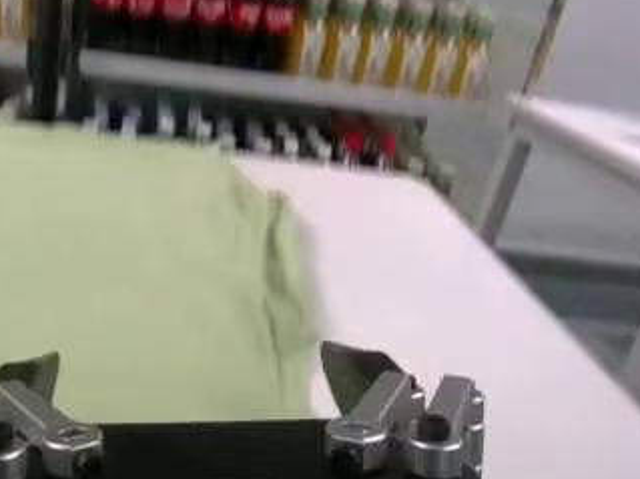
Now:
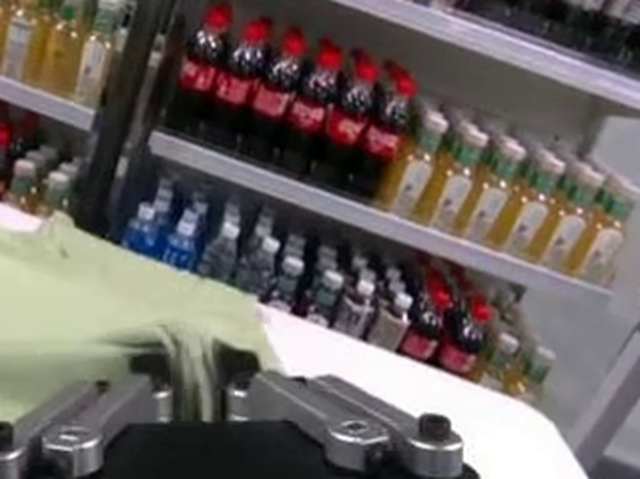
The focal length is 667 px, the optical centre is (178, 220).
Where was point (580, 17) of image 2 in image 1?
out of view
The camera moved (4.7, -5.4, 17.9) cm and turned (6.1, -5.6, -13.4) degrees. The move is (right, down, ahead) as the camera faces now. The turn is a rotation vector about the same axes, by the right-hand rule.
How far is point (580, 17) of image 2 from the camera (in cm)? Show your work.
Match in image 1: out of view, so can't triangulate
Depth by eye ≈ 113.0 cm
